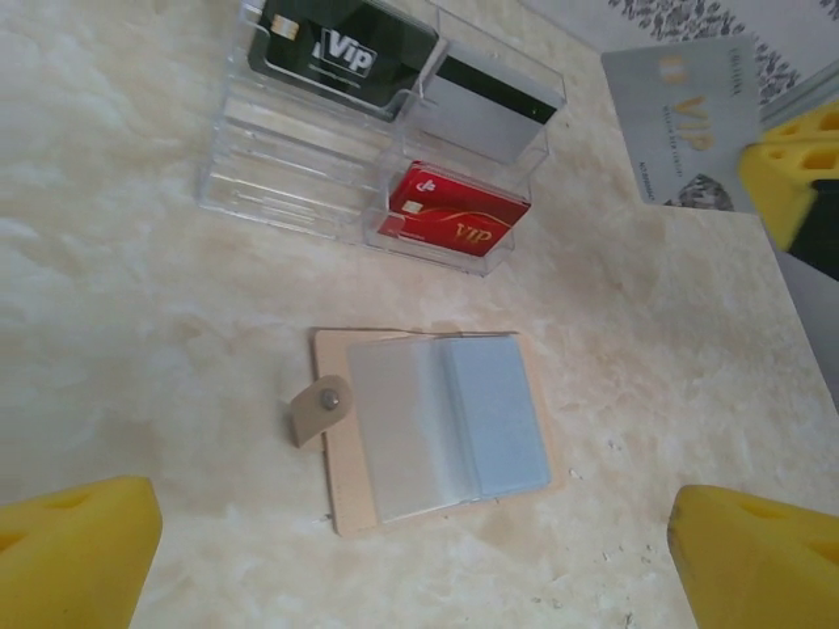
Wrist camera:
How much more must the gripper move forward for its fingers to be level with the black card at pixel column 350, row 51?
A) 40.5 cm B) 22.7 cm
B
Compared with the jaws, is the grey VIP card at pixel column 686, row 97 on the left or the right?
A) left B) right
B
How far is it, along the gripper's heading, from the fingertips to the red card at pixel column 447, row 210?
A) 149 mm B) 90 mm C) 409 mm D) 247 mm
D
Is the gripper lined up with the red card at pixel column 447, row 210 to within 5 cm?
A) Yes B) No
A
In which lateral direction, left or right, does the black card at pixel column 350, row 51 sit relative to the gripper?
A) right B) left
B
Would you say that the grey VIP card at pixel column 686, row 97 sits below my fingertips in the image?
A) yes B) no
B
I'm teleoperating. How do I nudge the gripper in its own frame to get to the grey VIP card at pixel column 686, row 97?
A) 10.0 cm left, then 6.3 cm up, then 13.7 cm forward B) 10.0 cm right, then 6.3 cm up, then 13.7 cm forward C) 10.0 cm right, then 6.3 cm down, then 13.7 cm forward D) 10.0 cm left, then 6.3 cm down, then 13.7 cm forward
B
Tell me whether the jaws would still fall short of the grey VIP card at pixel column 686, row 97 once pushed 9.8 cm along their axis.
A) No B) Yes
B
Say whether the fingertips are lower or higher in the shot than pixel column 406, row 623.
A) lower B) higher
B
